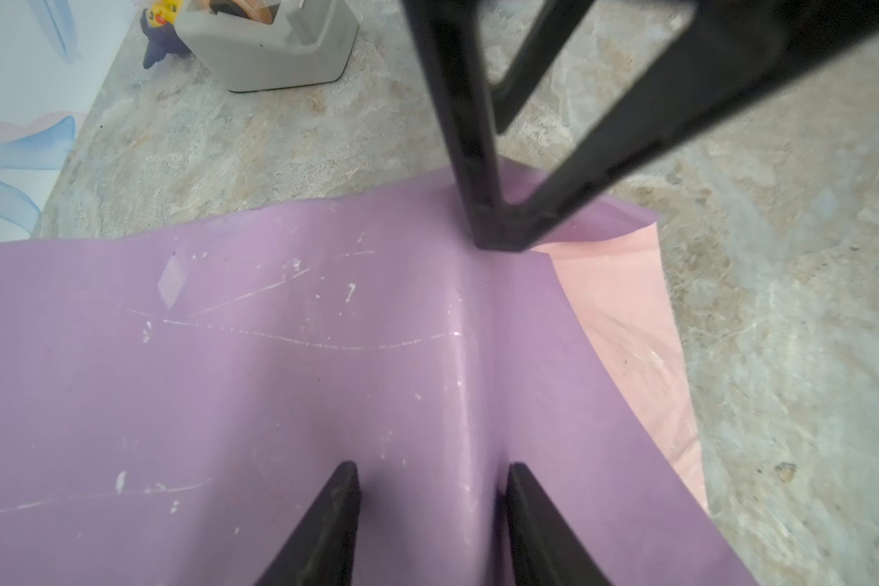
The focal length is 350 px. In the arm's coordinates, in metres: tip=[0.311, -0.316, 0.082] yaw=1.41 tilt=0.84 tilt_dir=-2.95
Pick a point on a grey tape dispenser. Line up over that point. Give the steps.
Grey tape dispenser: pixel (266, 45)
Where the gripper would land: (433, 482)
Gap right in the image ≈ -0.133 m
Gap up in the image ≈ 0.231 m
Image right, in the arm's axes = (cos(yaw), sin(yaw)) = (cos(1.41), sin(1.41)) = (0.160, 0.987)
Image up, in the arm's axes = (-sin(yaw), cos(yaw)) = (-0.987, 0.160)
Move = gap right × image right + gap up × image up = -0.133 × (0.160, 0.987) + 0.231 × (-0.987, 0.160) = (-0.249, -0.094) m
Goal = tip + move = (0.311, -0.316) + (-0.249, -0.094) = (0.062, -0.410) m
Distance to move = √((-0.249)² + (-0.094)²) = 0.266 m
Lined up before the move (within 0.02 m)? 0.266 ≥ 0.02, so no
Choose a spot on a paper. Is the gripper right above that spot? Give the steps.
Paper: pixel (212, 363)
Where the gripper would land: (433, 482)
Gap right in the image ≈ -0.076 m
Gap up in the image ≈ 0.030 m
Image right, in the arm's axes = (cos(yaw), sin(yaw)) = (cos(1.41), sin(1.41)) = (0.160, 0.987)
Image up, in the arm's axes = (-sin(yaw), cos(yaw)) = (-0.987, 0.160)
Move = gap right × image right + gap up × image up = -0.076 × (0.160, 0.987) + 0.030 × (-0.987, 0.160) = (-0.042, -0.070) m
Goal = tip + move = (0.311, -0.316) + (-0.042, -0.070) = (0.269, -0.386) m
Distance to move = √((-0.042)² + (-0.070)²) = 0.082 m
Lined up (within 0.02 m)? 0.082 ≥ 0.02, so no
